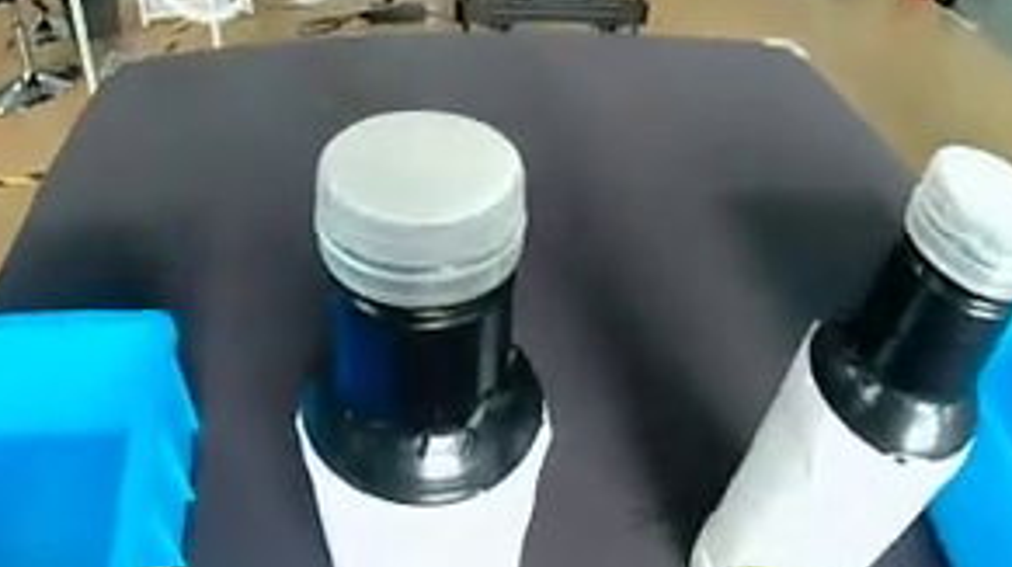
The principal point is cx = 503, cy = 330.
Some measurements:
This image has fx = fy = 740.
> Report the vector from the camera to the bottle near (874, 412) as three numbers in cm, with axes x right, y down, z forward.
(10.4, 2.4, 18.0)
